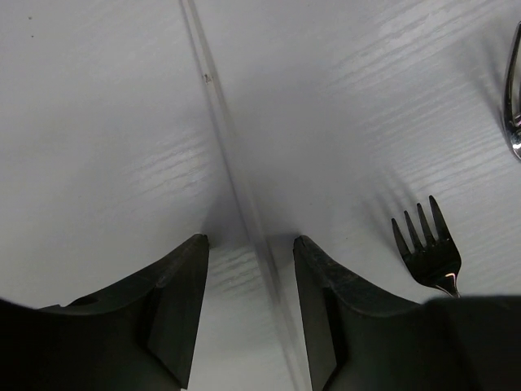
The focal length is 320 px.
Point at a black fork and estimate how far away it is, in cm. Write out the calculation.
Location: (433, 265)
Edges: (405, 263), (453, 242)
Size in pixels = sqrt((453 - 405)^2 + (263 - 242)^2) = 52 px
Physical size: about 2.3 cm
Distance = focal length * physical size / size in pixels = 320 * 2.3 / 52 = 14.2 cm
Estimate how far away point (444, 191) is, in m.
0.136
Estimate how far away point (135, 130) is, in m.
0.131
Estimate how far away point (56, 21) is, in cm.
11.8
